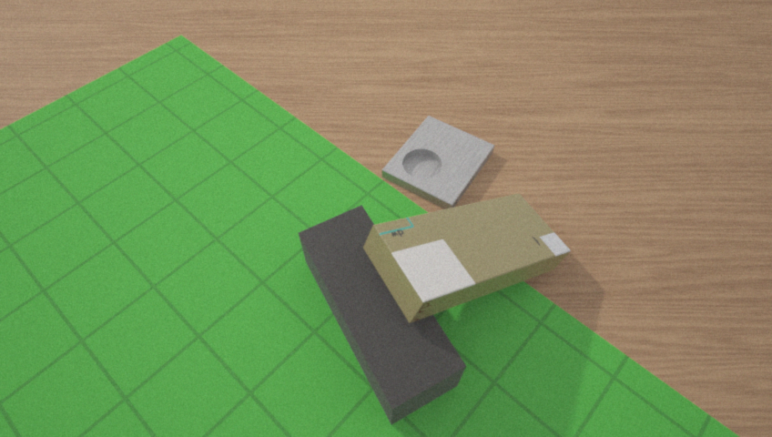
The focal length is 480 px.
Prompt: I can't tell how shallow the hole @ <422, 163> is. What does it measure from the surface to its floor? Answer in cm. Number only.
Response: 0.6

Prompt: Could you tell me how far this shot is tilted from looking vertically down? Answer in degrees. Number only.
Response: 34

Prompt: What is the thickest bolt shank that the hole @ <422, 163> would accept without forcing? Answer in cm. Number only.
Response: 2.6

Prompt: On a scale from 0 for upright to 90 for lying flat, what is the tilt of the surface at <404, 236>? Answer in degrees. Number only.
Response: 69

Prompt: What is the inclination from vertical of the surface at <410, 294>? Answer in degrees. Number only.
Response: 21

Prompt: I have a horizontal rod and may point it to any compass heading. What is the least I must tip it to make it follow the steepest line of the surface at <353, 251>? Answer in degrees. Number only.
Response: 0

